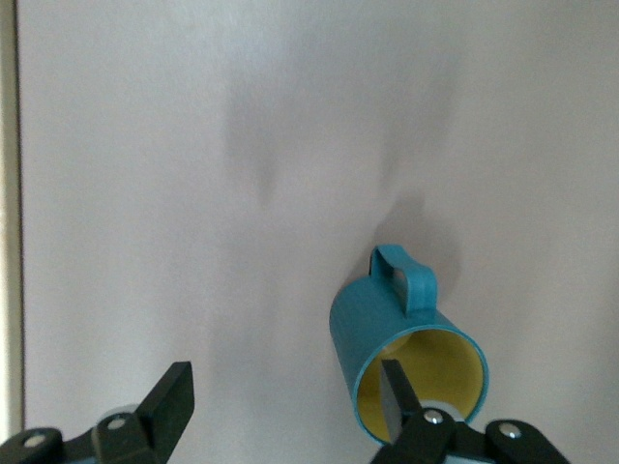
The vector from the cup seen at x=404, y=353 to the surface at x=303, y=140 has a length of 17.4 centimetres.
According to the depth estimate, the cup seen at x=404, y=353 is 28.0 centimetres from the camera.
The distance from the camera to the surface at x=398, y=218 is 28.5 centimetres.
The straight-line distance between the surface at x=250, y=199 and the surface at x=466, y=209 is 16.6 centimetres.
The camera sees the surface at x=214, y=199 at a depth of 26.5 centimetres.
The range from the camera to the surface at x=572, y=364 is 33.3 centimetres.
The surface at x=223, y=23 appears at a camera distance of 23.9 centimetres.
